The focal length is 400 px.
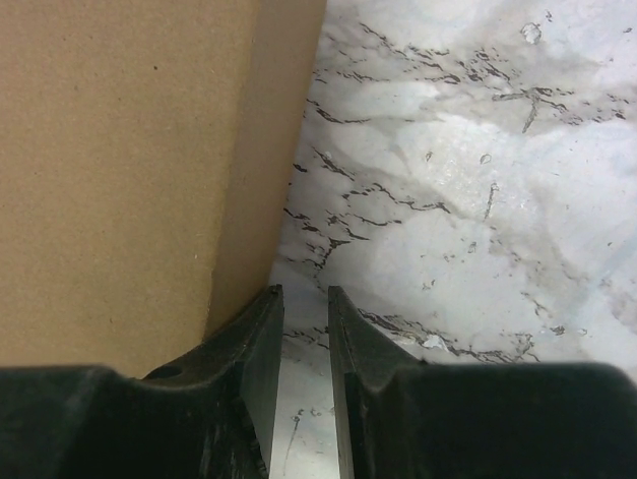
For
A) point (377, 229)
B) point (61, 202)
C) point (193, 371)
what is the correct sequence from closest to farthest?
point (193, 371)
point (61, 202)
point (377, 229)

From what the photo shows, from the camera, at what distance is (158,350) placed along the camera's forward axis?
122mm

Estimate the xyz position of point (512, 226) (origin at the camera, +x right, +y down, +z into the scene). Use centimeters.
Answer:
(6.8, -0.5, 13.8)

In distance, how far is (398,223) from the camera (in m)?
0.143

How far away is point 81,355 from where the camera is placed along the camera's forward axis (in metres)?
0.130

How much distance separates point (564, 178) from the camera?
132 millimetres

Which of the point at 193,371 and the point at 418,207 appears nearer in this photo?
the point at 193,371

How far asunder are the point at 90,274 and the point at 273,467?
11.8 cm

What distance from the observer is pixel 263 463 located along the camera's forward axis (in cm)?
10.2

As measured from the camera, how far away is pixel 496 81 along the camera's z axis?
0.127 m

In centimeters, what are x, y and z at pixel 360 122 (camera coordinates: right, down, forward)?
(1.4, -4.0, 13.6)

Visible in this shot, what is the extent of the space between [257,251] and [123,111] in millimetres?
59

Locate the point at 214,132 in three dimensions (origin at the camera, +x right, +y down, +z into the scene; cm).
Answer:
(-2.8, -2.9, 10.9)

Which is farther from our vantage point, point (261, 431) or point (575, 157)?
point (575, 157)

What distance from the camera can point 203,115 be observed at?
10.8 cm

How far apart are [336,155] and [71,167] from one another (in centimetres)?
8.3

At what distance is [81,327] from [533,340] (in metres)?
0.159

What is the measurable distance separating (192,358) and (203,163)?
55 millimetres

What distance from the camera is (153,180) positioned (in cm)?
11.5

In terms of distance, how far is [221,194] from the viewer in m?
0.112

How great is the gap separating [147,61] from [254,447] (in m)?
0.103

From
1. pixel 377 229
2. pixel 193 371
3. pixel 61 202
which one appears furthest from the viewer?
pixel 377 229

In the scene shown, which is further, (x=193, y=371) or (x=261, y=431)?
(x=261, y=431)
